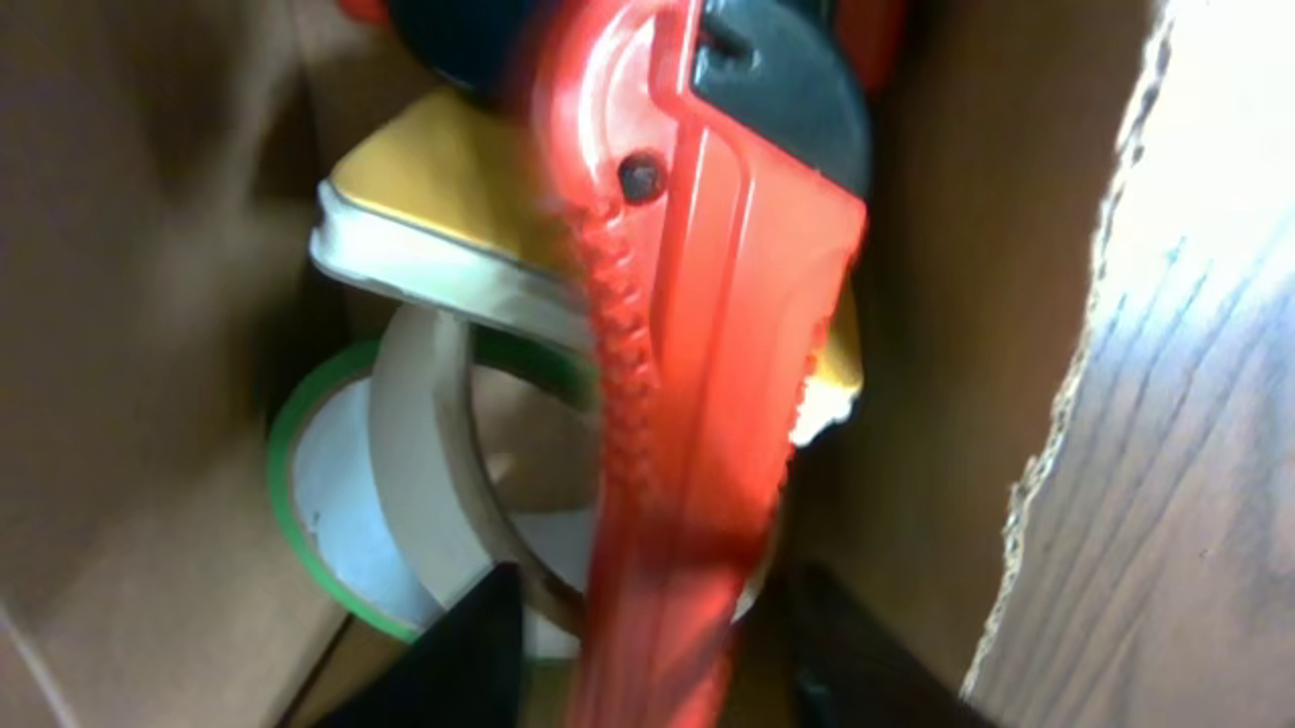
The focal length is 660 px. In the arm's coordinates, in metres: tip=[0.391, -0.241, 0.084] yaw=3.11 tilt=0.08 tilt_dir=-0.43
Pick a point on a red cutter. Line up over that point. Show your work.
Red cutter: pixel (703, 118)
Going straight down, the gripper lands at: (645, 596)
Gap right in the picture ≈ 0.006 m
Gap up in the picture ≈ 0.065 m
Picture right, in the arm's axes = (cos(yaw), sin(yaw)) = (cos(3.11), sin(3.11)) = (-1.000, 0.032)
Picture up, in the arm's axes = (-sin(yaw), cos(yaw)) = (-0.032, -1.000)
Move = gap right · picture right + gap up · picture up = 0.006 · (-1.000, 0.032) + 0.065 · (-0.032, -1.000) = (-0.008, -0.065) m
Target = tip + move = (0.391, -0.241) + (-0.008, -0.065) = (0.383, -0.306) m
Length of the move = √((-0.008)² + (-0.065)²) = 0.065 m
Lined up already (within 0.02 m)? 0.065 ≥ 0.02, so no
